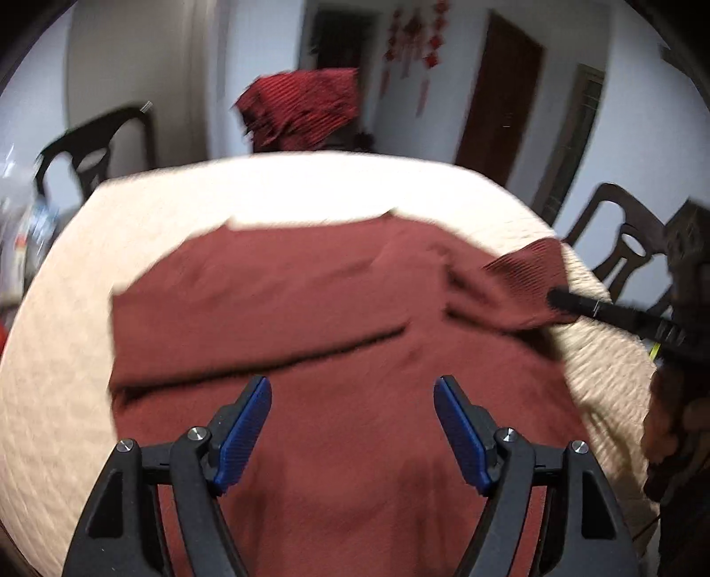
| the spot at pixel (x=384, y=539) camera range | 10 cm |
| range to the spot at pixel (x=247, y=227) | 27 cm |
| the spot at pixel (x=416, y=525) depth estimate | 10 cm |
| camera distance difference the spot at pixel (x=285, y=279) vs the spot at pixel (x=313, y=384) | 6 cm |
| estimated depth of the spot at pixel (x=276, y=265) | 23 cm |
| distance from camera to the spot at pixel (x=417, y=413) | 15 cm |
